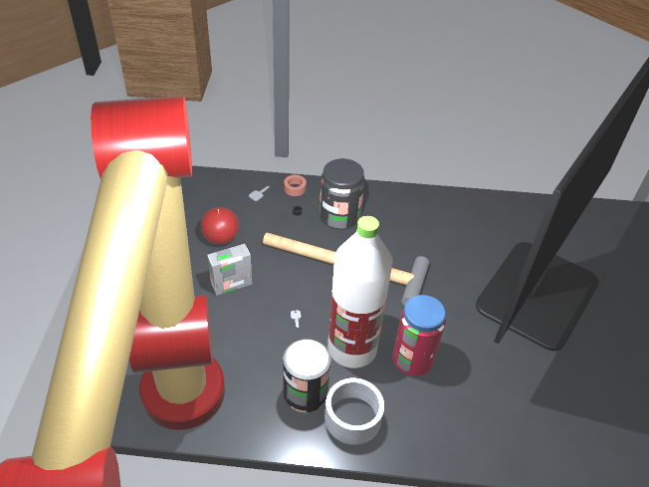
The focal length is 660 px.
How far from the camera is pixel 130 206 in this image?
787mm

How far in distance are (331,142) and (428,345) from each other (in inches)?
73.82

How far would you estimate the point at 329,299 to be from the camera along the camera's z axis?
125.0cm

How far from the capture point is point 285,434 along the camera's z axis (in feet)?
3.474

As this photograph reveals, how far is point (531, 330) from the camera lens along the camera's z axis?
1210 millimetres

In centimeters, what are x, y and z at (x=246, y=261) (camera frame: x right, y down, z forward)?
(-14.3, 3.3, 121.1)

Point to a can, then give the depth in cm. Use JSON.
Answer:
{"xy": [306, 375], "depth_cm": 100.8}

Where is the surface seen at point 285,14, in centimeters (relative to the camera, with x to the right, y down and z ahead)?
(-13.7, -79.5, 229.6)

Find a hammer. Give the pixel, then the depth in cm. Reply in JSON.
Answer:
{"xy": [327, 257], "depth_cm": 129.4}

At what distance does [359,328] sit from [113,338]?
1.430 ft

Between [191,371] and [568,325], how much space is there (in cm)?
68.2

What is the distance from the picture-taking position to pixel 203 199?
1420mm

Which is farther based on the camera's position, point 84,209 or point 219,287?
point 84,209

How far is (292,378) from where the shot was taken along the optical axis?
1021 mm

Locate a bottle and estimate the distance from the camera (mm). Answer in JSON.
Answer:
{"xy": [358, 296], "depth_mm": 1005}

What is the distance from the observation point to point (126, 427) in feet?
3.455

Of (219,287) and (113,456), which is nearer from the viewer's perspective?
(113,456)

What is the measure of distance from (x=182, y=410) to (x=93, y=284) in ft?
1.190

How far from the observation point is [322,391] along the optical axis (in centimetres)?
105.4

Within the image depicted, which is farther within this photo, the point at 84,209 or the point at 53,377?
the point at 84,209

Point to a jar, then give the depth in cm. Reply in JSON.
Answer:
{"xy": [341, 193], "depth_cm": 129.9}
